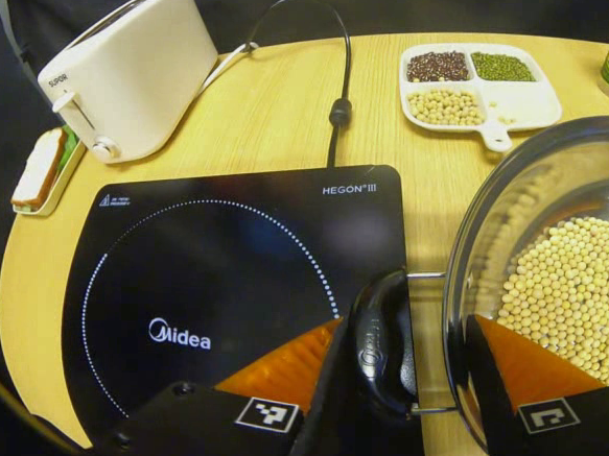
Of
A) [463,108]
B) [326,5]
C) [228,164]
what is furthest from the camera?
[326,5]

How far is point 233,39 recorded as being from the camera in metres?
0.47

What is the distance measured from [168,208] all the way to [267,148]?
11.9 cm

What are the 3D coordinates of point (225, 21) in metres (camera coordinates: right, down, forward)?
(-0.165, -0.365, 0.446)

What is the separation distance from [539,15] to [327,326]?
0.60 meters

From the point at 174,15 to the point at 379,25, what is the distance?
0.32 m

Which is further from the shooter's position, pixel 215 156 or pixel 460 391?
pixel 215 156

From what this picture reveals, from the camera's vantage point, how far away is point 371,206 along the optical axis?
0.17 metres

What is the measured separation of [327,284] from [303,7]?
47.9 cm

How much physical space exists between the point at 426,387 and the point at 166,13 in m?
0.45

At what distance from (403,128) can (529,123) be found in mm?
107

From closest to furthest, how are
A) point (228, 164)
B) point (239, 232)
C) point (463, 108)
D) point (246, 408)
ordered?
point (246, 408)
point (239, 232)
point (463, 108)
point (228, 164)

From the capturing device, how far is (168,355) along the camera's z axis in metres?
0.17

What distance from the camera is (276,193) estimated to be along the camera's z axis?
0.638ft

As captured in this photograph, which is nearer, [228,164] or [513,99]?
[513,99]

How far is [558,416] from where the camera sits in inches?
2.12

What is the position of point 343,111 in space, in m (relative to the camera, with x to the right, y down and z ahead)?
(0.029, -0.112, 0.266)

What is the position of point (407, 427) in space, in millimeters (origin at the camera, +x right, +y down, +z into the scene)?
(33, 99, 115)

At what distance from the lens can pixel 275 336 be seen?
0.16 m

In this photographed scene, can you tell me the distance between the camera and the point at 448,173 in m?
0.22

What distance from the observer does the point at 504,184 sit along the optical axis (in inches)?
5.64

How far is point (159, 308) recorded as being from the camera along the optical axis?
18.1cm

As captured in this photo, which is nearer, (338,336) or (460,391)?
(460,391)
